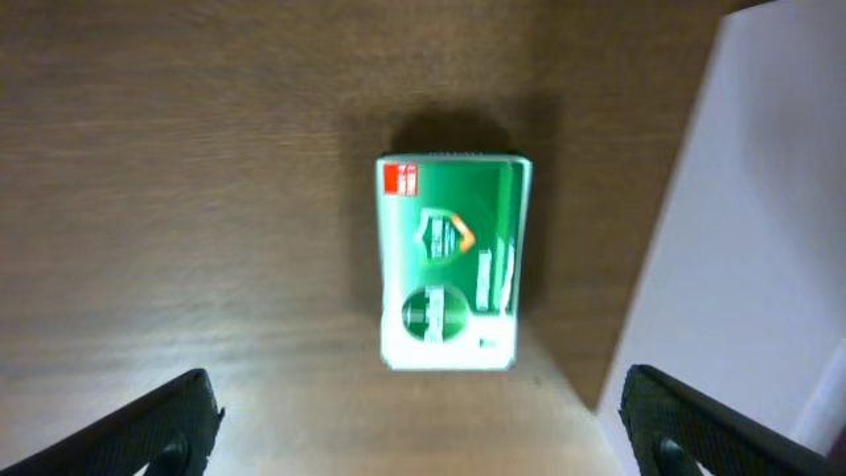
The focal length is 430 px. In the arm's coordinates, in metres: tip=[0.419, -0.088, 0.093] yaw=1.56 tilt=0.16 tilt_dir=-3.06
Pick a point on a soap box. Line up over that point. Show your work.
Soap box: at (450, 259)
Where the gripper would land: (425, 271)
Offset right in the picture ≈ 0.009 m
Offset up in the picture ≈ 0.004 m
Picture right, in the arm's axes = (cos(yaw), sin(yaw)) = (cos(1.56), sin(1.56)) = (0.011, 1.000)
Picture up, in the arm's axes = (-sin(yaw), cos(yaw)) = (-1.000, 0.011)
Move = offset right × picture right + offset up × picture up = 0.009 × (0.011, 1.000) + 0.004 × (-1.000, 0.011) = (-0.004, 0.009) m
New position = tip + move = (0.419, -0.088) + (-0.004, 0.009) = (0.415, -0.079) m
Length of the move = √((-0.004)² + 0.009²) = 0.010 m
Lined up before moving (within 0.02 m)? 0.010 < 0.02, so yes
